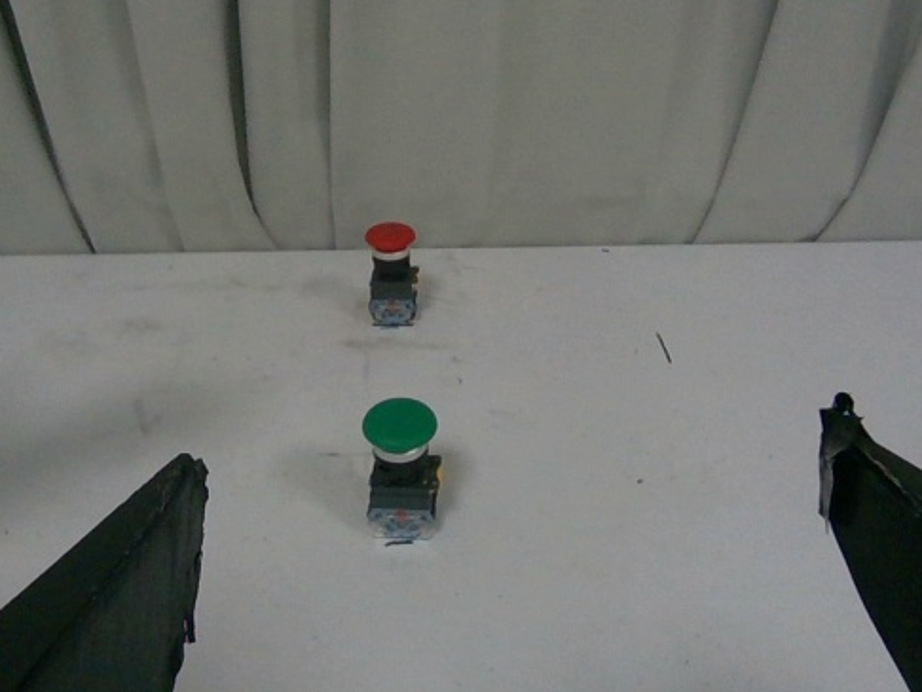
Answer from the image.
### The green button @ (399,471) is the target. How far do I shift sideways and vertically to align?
left by 2.0 centimeters / down by 20.4 centimeters

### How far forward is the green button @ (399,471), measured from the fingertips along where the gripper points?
approximately 21.1 centimeters

